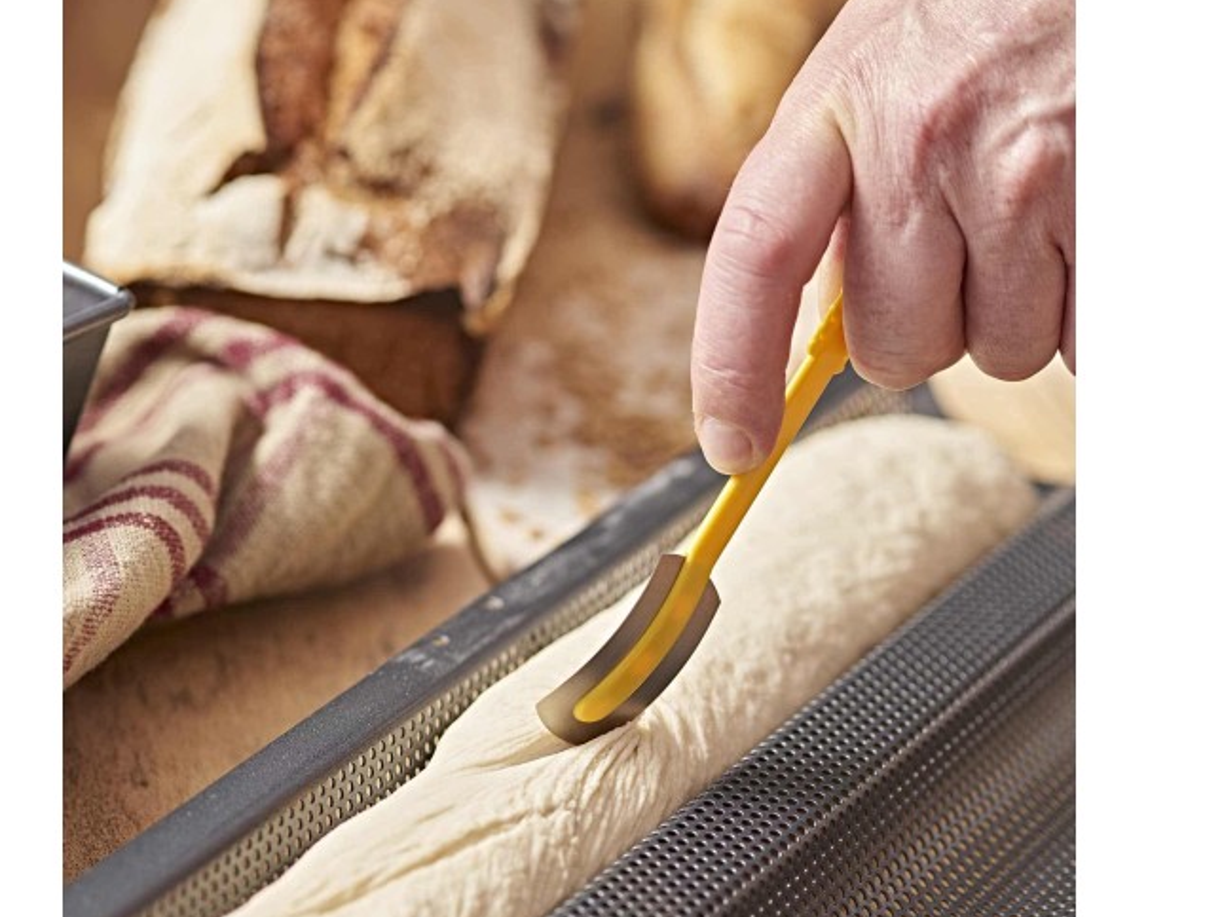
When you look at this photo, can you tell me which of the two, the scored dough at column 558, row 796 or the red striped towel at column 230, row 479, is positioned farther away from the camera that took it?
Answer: red striped towel
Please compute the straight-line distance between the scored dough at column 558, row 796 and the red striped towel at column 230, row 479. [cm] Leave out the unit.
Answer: 18.6
